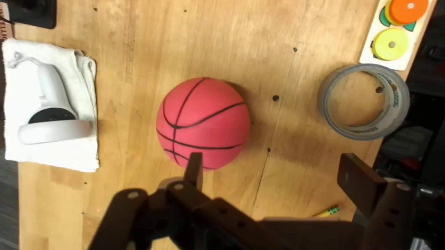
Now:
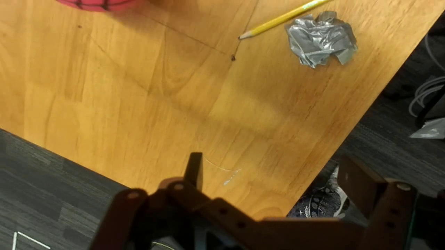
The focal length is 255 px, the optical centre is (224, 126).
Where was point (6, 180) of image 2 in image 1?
out of view
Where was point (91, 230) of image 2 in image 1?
out of view
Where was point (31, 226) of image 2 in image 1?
out of view
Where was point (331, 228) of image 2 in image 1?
on the gripper
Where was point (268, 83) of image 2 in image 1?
out of view
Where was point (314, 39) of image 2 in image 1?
out of view
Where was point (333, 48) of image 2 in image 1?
out of view
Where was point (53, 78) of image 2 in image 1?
out of view
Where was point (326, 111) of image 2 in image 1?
out of view
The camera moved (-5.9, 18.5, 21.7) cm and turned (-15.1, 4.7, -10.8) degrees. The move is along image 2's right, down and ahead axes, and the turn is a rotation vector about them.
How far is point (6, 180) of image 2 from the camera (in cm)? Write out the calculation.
In image 1: out of view, so can't triangulate
Estimated depth ≈ 174.1 cm
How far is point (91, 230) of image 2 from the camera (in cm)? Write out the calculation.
In image 1: out of view, so can't triangulate
Estimated depth ≈ 176.5 cm
